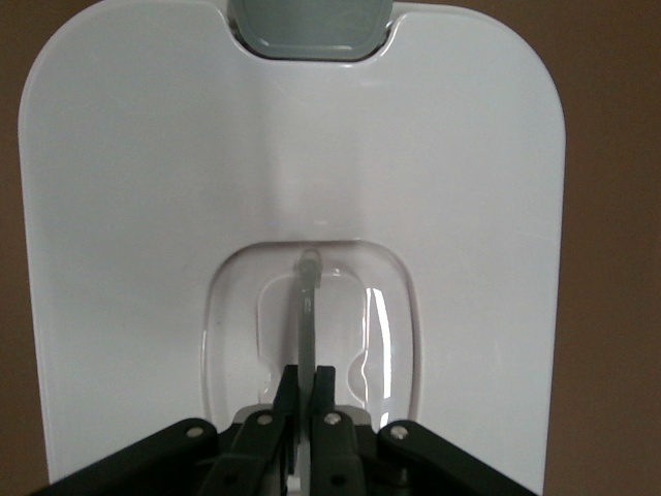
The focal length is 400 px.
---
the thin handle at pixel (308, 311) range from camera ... 16.1 cm
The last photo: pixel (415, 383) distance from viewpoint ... 18.0 cm
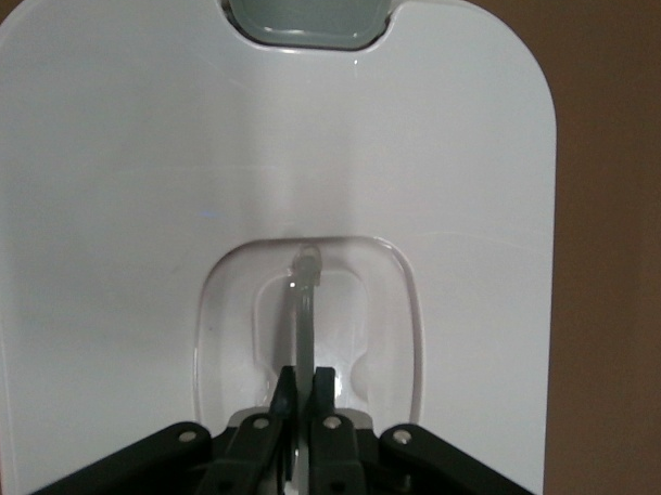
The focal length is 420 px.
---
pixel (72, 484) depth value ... 9.3 cm
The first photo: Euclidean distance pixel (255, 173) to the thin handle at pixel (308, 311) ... 6.0 cm
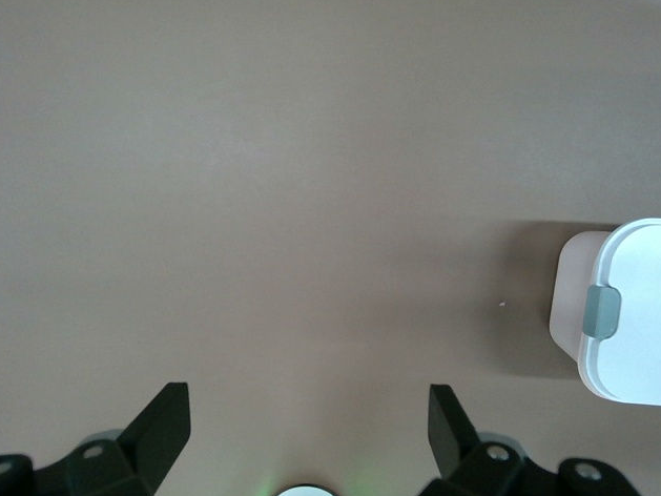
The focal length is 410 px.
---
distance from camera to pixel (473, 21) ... 59.4 cm
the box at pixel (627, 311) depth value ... 49.3 cm
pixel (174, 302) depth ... 66.2 cm
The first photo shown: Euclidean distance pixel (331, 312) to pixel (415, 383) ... 5.1 cm
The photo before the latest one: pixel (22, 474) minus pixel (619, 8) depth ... -19.6 cm
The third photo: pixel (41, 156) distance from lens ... 63.2 cm
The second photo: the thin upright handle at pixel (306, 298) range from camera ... 16.9 cm
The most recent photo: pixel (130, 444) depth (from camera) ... 11.4 cm
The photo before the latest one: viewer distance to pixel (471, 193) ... 17.8 cm
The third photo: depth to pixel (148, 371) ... 67.9 cm
